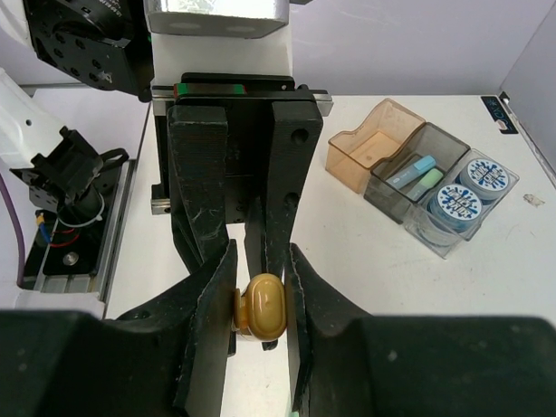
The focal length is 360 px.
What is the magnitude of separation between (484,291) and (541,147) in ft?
1.068

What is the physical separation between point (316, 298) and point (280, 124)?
7.1cm

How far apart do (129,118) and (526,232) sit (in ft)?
2.198

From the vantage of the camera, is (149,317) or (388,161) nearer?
(149,317)

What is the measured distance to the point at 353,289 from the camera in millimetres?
464

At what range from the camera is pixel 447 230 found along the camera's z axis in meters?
0.470

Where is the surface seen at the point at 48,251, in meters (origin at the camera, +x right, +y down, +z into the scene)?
(-0.312, 0.058, 0.475)

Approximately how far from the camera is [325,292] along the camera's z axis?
92 mm

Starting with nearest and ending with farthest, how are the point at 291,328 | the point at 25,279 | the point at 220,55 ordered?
the point at 291,328 → the point at 220,55 → the point at 25,279

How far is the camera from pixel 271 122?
13.7cm

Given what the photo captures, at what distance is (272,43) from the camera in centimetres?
13.6

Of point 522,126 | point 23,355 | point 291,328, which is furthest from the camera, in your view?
point 522,126

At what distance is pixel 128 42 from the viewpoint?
0.647 feet

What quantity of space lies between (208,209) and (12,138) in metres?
0.333

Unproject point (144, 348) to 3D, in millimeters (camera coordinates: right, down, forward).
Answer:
(-17, 18, 45)

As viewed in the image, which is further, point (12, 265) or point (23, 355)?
point (12, 265)

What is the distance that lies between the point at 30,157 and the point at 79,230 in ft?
0.473

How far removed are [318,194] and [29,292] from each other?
41.7 cm

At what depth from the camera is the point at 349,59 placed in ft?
2.268

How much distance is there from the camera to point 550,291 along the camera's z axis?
0.467 m

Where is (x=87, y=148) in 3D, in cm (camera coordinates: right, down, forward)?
(-23.5, -7.4, 43.4)

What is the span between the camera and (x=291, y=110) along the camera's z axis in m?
0.136

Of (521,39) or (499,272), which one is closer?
(499,272)
